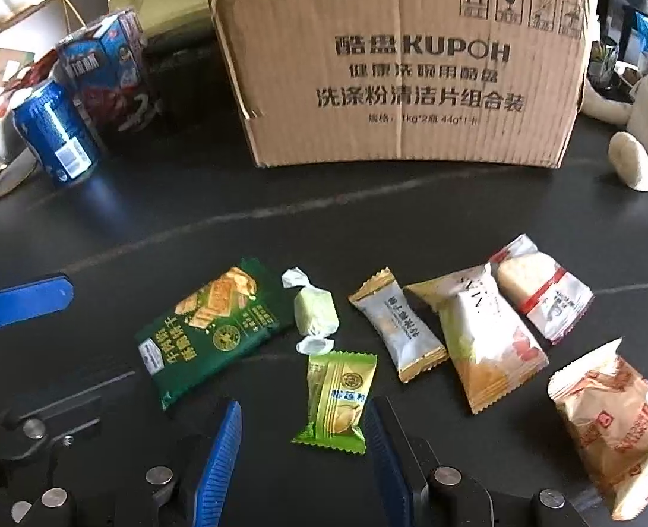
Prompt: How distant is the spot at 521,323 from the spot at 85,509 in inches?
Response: 7.3

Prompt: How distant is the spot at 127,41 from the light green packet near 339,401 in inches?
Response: 15.0

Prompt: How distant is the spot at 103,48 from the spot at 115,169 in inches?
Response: 5.2

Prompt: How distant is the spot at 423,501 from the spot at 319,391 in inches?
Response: 3.6

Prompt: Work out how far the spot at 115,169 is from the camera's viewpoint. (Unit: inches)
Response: 12.4

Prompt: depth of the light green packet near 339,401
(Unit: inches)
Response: 5.8

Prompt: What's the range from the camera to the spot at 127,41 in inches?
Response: 11.2

